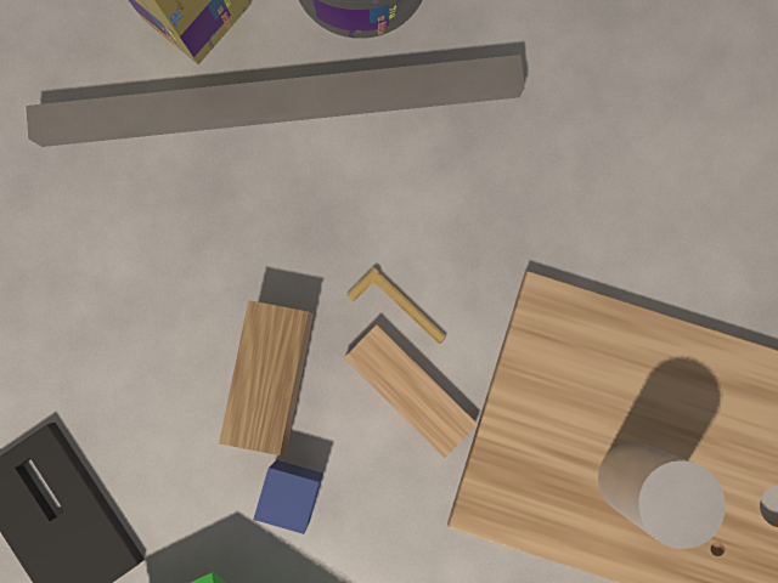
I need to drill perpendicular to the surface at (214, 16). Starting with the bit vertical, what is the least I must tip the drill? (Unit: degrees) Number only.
90
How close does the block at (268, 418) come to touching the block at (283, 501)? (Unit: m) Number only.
0.006
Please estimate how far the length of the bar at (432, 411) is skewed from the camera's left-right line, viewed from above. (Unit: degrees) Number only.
45
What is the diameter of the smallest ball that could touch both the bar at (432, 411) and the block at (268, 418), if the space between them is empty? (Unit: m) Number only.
0.019
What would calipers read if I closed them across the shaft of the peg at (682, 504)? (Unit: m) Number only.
0.034
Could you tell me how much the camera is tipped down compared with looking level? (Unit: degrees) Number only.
86
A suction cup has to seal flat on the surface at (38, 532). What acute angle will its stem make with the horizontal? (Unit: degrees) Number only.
90
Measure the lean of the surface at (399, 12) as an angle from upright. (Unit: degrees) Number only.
5
